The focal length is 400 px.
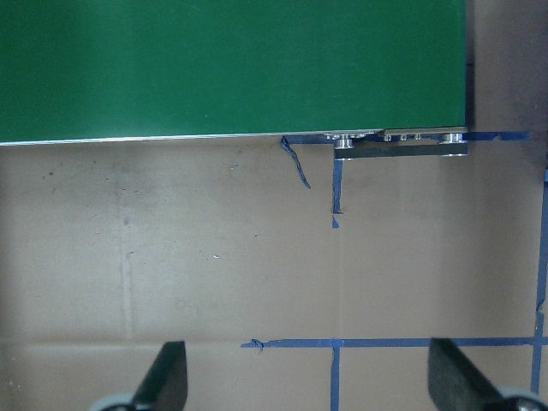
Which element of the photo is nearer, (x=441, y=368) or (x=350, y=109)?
(x=441, y=368)

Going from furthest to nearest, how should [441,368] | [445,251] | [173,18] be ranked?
1. [445,251]
2. [173,18]
3. [441,368]

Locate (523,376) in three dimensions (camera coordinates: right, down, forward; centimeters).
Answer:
(29.8, 20.5, 47.5)

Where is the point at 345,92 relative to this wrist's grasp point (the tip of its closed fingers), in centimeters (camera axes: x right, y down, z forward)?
(5.4, -16.5, 21.6)

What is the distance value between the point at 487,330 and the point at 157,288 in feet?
1.29

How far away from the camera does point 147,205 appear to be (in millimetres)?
463

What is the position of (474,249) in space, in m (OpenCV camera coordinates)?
(0.230, 0.051, 0.461)

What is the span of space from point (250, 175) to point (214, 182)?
0.04 meters

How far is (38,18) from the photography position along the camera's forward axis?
377 mm

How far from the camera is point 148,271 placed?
1.545 ft

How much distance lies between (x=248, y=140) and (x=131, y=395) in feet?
1.12

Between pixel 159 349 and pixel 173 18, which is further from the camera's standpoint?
pixel 159 349

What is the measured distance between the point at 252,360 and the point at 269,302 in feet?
0.25

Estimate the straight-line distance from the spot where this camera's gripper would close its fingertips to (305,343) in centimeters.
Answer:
33.4

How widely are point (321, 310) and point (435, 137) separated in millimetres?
232

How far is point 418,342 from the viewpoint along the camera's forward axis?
1.552ft

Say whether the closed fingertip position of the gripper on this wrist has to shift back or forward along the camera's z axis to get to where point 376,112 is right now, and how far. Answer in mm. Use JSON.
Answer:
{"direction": "forward", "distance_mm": 217}

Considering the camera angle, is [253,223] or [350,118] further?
[253,223]

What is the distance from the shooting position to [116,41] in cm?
37.7

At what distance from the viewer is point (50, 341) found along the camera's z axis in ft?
1.58

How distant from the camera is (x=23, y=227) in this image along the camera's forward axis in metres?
0.47

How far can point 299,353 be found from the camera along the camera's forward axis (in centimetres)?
47.7

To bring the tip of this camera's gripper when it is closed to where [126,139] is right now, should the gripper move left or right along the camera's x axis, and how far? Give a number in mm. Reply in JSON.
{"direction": "left", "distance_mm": 156}

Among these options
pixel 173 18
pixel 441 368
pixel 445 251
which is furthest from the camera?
pixel 445 251

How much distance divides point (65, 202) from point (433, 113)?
0.41 meters

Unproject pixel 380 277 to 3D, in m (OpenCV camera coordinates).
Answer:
(0.123, 0.085, 0.466)

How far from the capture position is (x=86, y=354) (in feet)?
1.58
